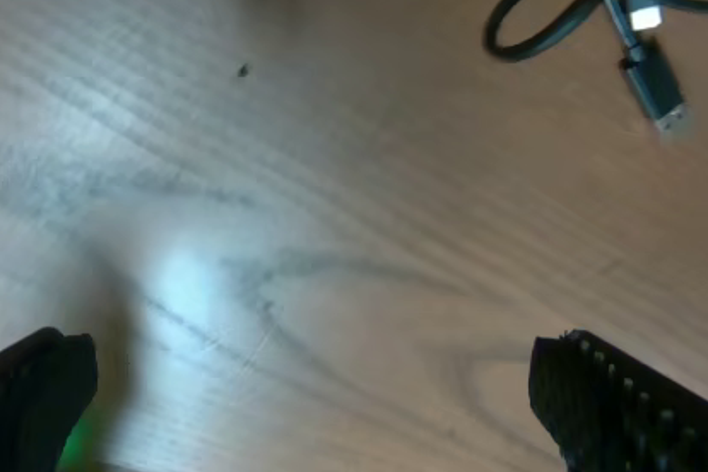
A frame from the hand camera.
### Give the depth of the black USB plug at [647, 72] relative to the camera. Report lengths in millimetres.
208 mm

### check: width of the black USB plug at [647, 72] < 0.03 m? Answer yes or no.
yes

